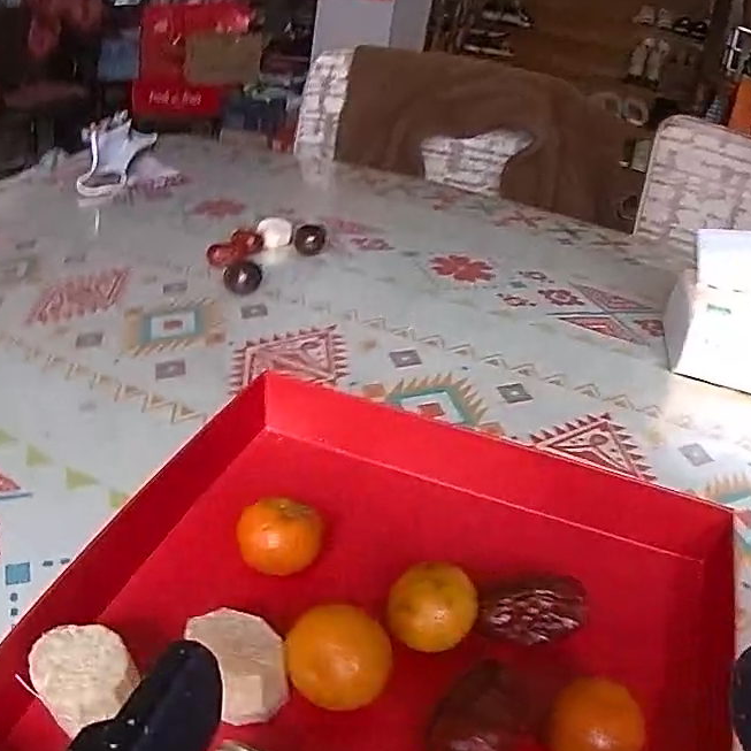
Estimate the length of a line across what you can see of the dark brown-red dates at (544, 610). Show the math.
Physical size ≈ 4.2 cm
Opposite edges: (479, 610), (587, 610)
Size in the image = 587 − 479 = 108 px
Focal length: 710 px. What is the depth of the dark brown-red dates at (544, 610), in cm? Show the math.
Depth = focal length × physical size ÷ size in the image = 710 × 4.2 ÷ 108 = 27.6 cm
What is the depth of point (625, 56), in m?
3.19
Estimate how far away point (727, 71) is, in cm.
241.0
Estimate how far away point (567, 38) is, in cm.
329.9
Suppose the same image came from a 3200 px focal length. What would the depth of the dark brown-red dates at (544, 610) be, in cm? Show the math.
Depth = focal length × physical size ÷ size in the image = 3200 × 4.2 ÷ 108 = 124.4 cm
